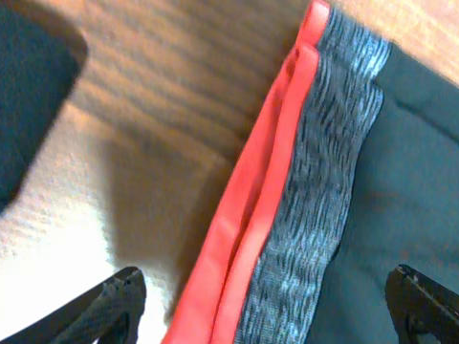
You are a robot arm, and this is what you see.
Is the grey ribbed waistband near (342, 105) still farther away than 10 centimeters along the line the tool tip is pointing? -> No
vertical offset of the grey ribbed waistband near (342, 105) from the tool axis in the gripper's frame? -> Shift 3.4 centimeters up.
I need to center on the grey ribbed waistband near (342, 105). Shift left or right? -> Hmm, right.
